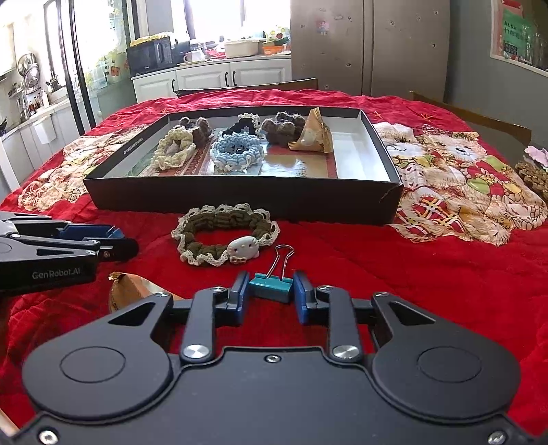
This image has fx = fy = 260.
<question>Suppose the image is mirrored so that its left and right trade places. Is the black microwave at (151, 56) then on the right or left side?</question>
<answer>right</answer>
<question>Assuming they are the same real size, which would fill less of this camera's frame, the light blue scrunchie at (227, 156) or the small white animal charm at (242, 249)?</question>
<answer>the light blue scrunchie</answer>
